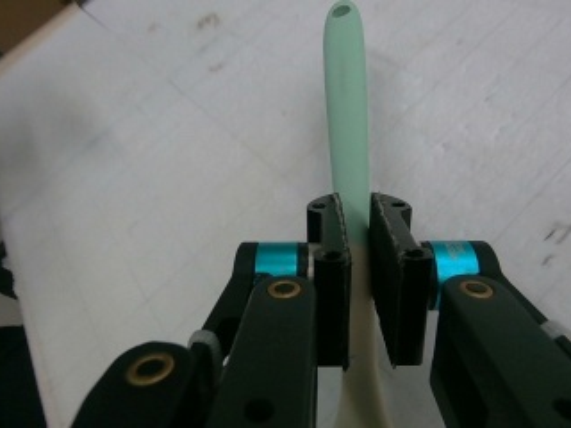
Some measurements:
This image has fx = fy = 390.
Distance of the spatula at x=347, y=98 from the lens, in cm? Digits only.
Answer:
11.7
Hey, which is nearer the camera, the surface at x=34, y=22 or the surface at x=68, y=24?
Answer:
surface at x=68, y=24
Along the viewing direction, how far away is the surface at x=107, y=364, in cm? Digits only.
Answer:
14.7
closer to camera: the surface at x=543, y=63 or the surface at x=118, y=207?
Answer:
surface at x=543, y=63
What's the distance between the surface at x=68, y=24 and the surface at x=543, y=63, in cm? Digits only.
Answer:
38.0
From the camera, how far is the surface at x=539, y=296, in cm? Digits only.
Answer:
9.9
Estimate, in the real 3D scene, the distance from the surface at x=539, y=296 to the spatula at x=347, y=98. (Unit: cm) Digits only.
Answer:
7.8
